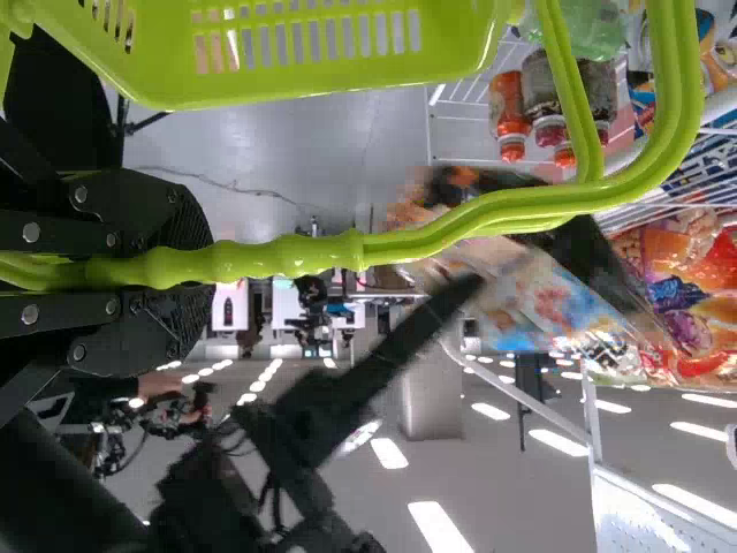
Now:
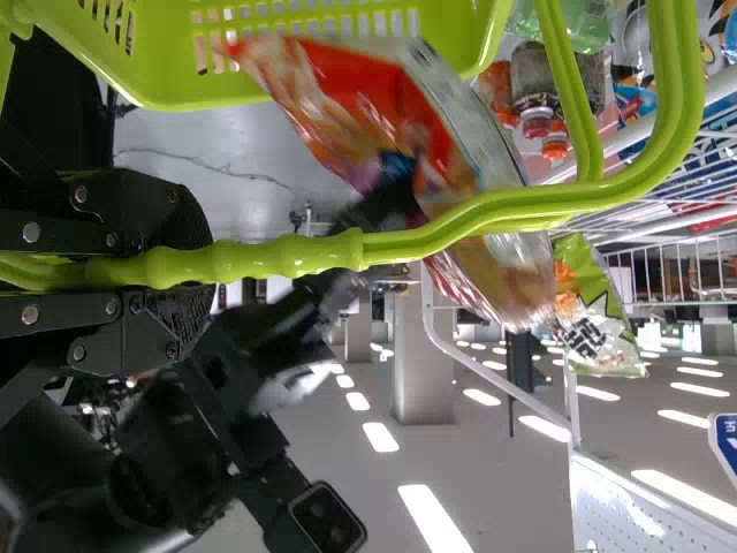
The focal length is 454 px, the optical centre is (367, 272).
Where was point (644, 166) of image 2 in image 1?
moved
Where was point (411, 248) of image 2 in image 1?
moved
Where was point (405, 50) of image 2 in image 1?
moved
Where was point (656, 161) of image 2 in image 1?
moved
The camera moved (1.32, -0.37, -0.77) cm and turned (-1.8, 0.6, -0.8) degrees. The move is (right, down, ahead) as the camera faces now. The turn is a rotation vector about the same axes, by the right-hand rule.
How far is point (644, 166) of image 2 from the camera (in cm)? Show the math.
Match in image 1: it moved, so can't triangulate
Estimated depth ≈ 12.5 cm
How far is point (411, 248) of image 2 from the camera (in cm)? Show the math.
Match in image 1: it moved, so can't triangulate
Estimated depth ≈ 14.2 cm
